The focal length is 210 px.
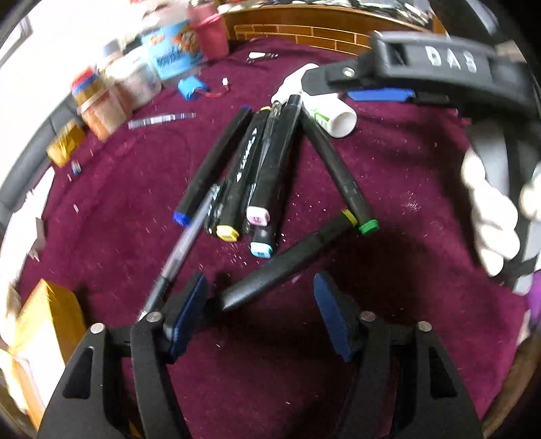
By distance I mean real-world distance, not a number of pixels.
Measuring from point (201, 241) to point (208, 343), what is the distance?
72 mm

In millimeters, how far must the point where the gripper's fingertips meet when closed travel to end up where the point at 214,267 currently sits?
32

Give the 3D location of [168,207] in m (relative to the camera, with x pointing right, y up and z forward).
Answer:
(-0.080, 0.013, 0.169)

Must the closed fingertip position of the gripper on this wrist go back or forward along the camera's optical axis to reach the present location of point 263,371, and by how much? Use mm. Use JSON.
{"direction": "back", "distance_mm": 32}

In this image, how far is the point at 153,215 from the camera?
0.548ft

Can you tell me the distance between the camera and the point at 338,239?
0.390 ft

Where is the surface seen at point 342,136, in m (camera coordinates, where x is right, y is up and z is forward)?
(0.074, 0.078, 0.168)

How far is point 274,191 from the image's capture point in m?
0.123

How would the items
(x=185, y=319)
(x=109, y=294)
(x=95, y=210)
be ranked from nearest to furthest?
(x=185, y=319)
(x=109, y=294)
(x=95, y=210)

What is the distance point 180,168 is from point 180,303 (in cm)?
14.6

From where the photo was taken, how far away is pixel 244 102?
0.746 ft

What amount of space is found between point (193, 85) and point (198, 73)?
0.087 meters

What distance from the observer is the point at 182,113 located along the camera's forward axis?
0.796ft

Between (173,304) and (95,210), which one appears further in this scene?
(95,210)

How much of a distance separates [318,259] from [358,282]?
0.030 meters

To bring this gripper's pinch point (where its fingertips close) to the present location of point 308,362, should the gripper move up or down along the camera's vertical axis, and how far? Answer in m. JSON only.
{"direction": "down", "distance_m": 0.046}

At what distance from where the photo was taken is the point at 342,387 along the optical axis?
8.5cm

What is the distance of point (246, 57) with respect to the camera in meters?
0.308

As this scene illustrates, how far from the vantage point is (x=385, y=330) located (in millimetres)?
60

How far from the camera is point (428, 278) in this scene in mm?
103

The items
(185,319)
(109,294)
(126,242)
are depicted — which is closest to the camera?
(185,319)

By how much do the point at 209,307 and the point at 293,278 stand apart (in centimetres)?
5.4

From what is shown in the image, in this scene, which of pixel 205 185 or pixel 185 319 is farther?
pixel 205 185

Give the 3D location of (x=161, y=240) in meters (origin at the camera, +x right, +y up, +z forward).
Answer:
(-0.079, -0.015, 0.153)

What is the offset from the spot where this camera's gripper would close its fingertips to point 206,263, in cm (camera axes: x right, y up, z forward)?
(-3.7, 0.6, 0.7)

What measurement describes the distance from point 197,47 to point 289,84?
0.737ft

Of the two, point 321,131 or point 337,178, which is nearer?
point 337,178
